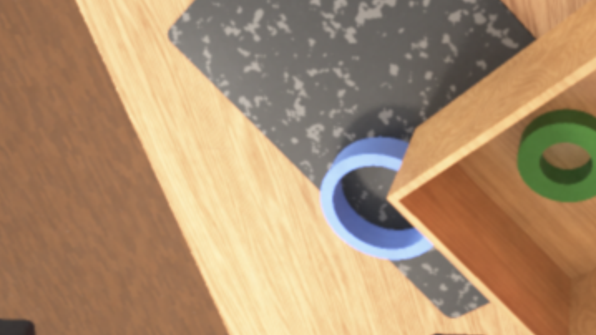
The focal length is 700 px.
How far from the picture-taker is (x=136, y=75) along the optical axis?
1.865ft

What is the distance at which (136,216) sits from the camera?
157.9 centimetres

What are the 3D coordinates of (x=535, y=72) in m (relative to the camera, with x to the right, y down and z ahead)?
(0.134, -0.054, 0.394)

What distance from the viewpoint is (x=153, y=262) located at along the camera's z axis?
1.646 meters

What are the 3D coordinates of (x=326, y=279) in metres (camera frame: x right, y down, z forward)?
(0.025, 0.097, 0.619)

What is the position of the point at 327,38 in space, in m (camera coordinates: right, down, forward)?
(0.021, -0.090, 0.487)

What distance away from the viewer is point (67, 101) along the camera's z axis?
146.3 cm

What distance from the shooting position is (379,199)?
1.797ft

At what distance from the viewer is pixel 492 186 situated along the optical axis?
502 millimetres

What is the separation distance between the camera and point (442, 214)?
45.5 centimetres

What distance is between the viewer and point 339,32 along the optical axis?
481 mm

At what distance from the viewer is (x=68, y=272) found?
5.850ft
